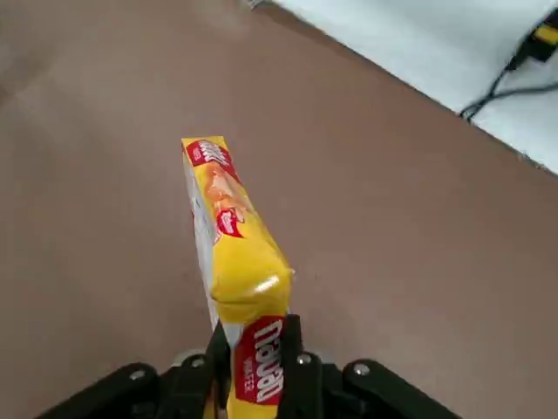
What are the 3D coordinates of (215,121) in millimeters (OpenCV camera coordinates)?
(-101, -140, 529)

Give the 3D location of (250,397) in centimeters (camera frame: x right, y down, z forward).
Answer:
(-1.2, 7.3, 13.1)

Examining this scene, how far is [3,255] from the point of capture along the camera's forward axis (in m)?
0.501

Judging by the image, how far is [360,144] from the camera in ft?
1.566

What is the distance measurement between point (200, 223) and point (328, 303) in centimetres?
28.1

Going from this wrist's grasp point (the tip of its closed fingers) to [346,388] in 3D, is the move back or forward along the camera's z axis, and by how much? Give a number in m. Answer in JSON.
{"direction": "back", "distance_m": 0.054}

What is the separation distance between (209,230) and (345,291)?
0.301 m

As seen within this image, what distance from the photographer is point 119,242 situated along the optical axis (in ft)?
1.573

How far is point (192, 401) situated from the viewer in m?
0.084

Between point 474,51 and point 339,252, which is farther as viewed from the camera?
point 474,51

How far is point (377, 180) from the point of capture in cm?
45.4

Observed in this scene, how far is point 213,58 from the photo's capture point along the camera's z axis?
1.896 feet

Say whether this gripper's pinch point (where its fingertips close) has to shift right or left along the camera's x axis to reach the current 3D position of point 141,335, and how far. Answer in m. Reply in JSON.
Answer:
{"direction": "left", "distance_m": 0.168}

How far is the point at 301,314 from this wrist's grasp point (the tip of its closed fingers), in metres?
0.264

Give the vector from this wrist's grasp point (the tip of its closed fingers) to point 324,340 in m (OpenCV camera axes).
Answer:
(0.061, 0.096, 0.238)

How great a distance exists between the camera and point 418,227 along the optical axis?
423 millimetres

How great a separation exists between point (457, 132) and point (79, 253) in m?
0.559

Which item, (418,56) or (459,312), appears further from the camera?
(418,56)

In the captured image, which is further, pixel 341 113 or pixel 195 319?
pixel 341 113

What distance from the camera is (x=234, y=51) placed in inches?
22.67

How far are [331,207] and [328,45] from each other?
11.18 inches

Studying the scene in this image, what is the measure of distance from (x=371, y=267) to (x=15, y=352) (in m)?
0.480

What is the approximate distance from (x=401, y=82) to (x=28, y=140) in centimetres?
62.4

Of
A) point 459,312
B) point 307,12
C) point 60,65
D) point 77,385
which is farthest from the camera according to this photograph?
point 60,65

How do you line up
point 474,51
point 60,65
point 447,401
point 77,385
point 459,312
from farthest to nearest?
1. point 60,65
2. point 474,51
3. point 77,385
4. point 459,312
5. point 447,401

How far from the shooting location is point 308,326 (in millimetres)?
402

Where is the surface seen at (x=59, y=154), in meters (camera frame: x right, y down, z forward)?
(-0.365, -0.093, 0.554)
